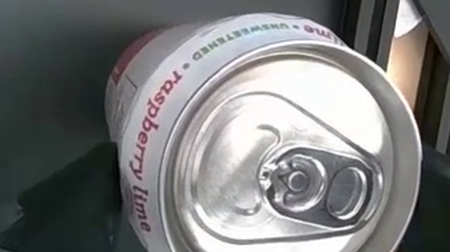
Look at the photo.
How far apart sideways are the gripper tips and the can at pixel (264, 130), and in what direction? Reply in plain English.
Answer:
Just about 1 mm right.
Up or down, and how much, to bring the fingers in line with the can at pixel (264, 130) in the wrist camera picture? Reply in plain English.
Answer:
The can at pixel (264, 130) is 18 mm up.
